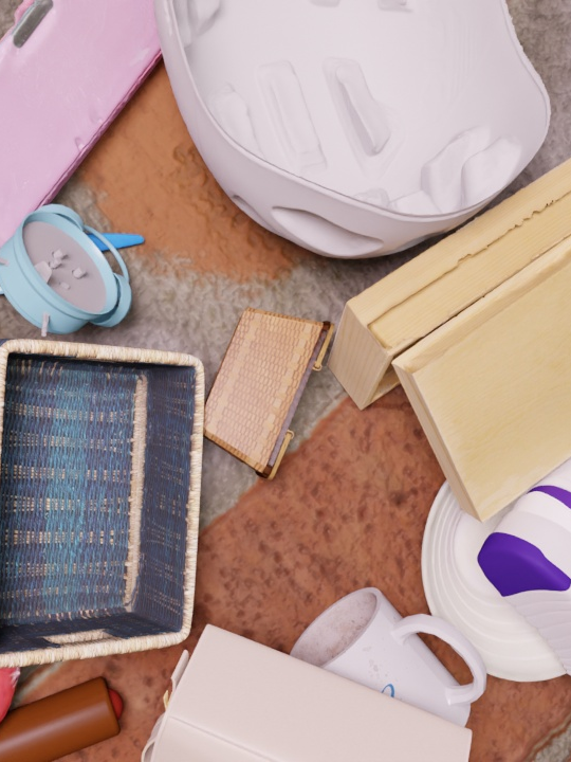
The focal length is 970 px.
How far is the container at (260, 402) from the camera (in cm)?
66.4
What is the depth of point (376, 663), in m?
0.614
